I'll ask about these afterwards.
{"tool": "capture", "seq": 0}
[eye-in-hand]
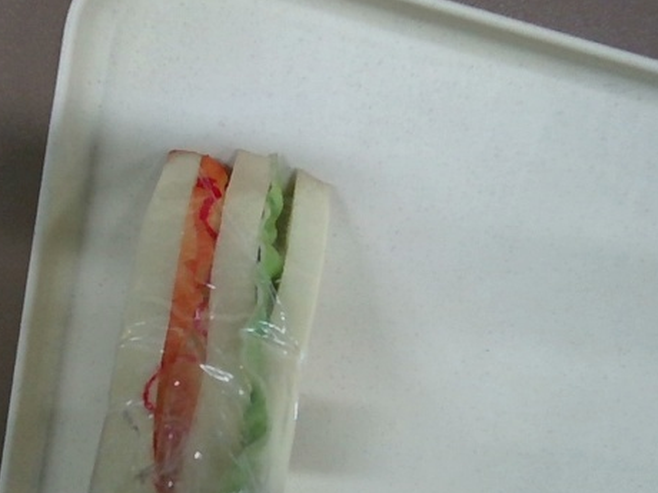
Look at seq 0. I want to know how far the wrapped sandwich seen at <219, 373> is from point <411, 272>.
approximately 3.6 inches
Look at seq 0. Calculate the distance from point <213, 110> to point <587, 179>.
approximately 4.9 inches
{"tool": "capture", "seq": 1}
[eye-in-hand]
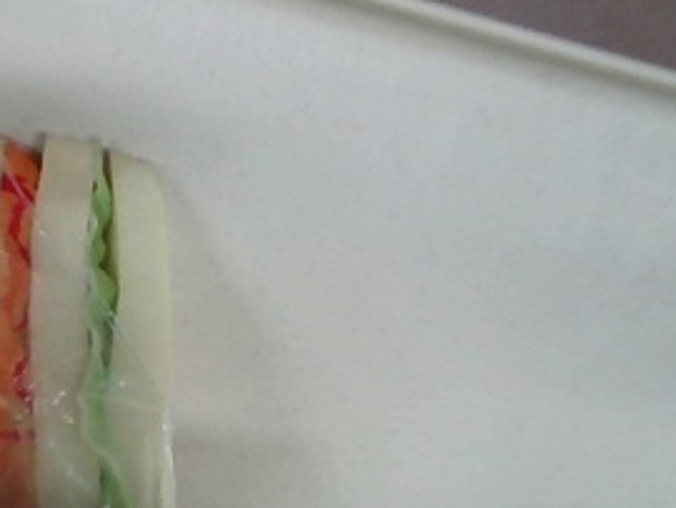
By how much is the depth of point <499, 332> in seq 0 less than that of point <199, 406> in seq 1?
1.7 inches
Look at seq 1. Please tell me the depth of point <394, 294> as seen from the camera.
approximately 9.6 inches
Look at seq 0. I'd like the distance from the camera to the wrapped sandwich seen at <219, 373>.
approximately 4.6 inches
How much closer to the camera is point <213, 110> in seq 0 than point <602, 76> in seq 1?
2.8 inches
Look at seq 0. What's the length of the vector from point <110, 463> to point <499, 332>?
approximately 5.4 inches
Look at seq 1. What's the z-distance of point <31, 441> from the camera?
approximately 6.4 inches
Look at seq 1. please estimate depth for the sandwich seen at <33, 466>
approximately 6.3 inches
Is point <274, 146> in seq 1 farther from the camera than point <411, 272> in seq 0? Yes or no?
yes
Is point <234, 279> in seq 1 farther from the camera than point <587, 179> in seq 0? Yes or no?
yes
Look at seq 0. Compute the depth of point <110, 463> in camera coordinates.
approximately 4.2 inches
